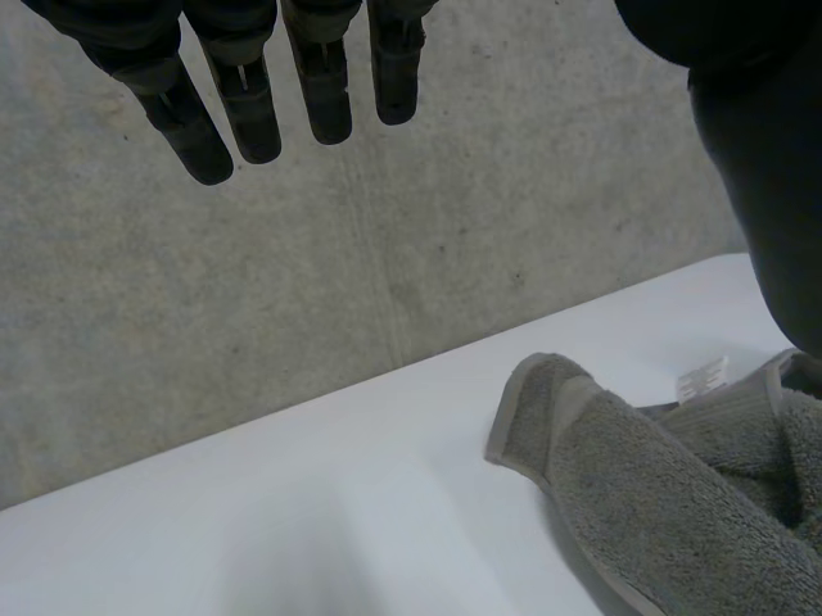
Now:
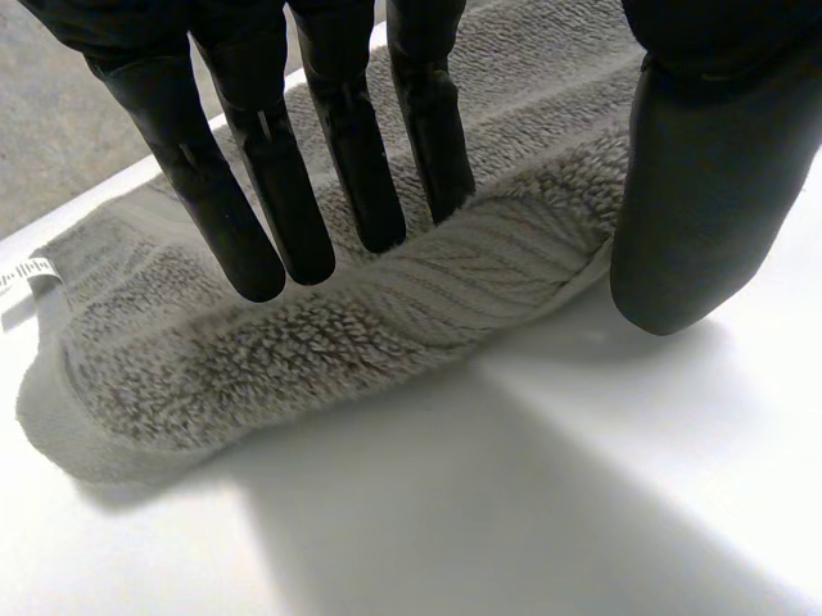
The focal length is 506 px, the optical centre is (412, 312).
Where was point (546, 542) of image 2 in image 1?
out of view
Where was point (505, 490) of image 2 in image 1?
out of view
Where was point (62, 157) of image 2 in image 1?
[162, 420]
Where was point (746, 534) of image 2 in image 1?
out of view
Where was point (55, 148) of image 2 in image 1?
[160, 412]
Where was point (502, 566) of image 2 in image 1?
out of view
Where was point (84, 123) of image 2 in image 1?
[189, 397]
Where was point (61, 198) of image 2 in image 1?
[147, 451]
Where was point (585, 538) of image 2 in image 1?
out of view
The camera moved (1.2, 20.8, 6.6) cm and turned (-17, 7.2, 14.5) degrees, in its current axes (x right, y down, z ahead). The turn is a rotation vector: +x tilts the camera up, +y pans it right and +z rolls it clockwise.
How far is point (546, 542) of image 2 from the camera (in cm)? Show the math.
Match in image 1: out of view, so can't triangulate
Estimated depth: about 13.9 cm
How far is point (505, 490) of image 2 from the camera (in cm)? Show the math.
Match in image 1: out of view, so can't triangulate
Estimated depth: about 15.1 cm
